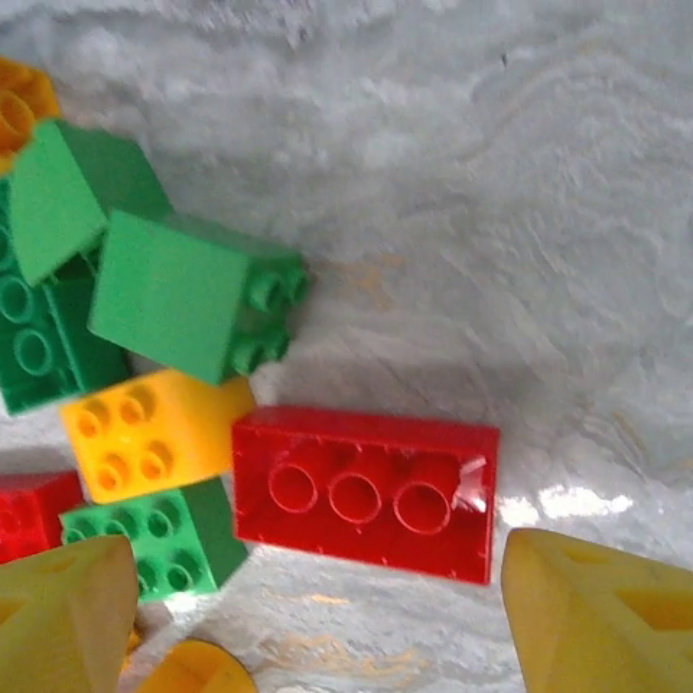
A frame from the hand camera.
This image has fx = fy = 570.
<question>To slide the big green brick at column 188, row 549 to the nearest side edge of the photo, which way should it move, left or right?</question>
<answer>Left</answer>
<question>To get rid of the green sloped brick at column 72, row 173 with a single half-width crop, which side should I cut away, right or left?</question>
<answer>Left</answer>
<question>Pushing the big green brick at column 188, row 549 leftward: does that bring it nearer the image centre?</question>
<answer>No</answer>
